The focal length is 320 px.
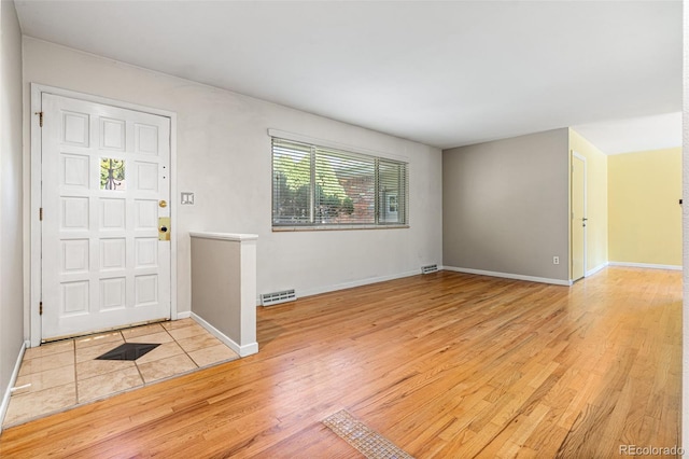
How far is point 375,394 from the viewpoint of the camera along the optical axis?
1957mm

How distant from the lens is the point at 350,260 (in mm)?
5074

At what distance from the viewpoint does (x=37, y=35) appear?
2.63 m

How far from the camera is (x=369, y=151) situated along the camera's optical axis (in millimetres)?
5340

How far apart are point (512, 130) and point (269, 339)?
198 inches

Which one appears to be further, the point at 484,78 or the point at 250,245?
the point at 484,78

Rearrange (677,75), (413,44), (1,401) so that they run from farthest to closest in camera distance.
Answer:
(677,75) → (413,44) → (1,401)

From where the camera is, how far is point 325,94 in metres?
3.82

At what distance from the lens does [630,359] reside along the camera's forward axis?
244cm

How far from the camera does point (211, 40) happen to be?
2.71 m

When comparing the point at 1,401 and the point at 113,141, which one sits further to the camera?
the point at 113,141

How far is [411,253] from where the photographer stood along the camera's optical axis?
616 centimetres

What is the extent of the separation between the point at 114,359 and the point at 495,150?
6319 millimetres

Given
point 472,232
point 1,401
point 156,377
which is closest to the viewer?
point 1,401

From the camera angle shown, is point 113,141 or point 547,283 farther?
point 547,283

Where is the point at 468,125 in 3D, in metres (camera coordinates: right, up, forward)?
(1.96, 1.64, 5.06)

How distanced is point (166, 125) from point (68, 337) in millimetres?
2171

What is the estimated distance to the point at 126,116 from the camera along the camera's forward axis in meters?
3.11

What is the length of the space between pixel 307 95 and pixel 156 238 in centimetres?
232

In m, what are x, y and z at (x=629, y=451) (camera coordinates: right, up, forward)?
(1.31, -1.02, 1.48)

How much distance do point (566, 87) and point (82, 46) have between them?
4.85m

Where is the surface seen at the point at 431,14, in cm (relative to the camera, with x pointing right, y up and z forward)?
(63, 157, 234)

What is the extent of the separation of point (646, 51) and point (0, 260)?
4940mm
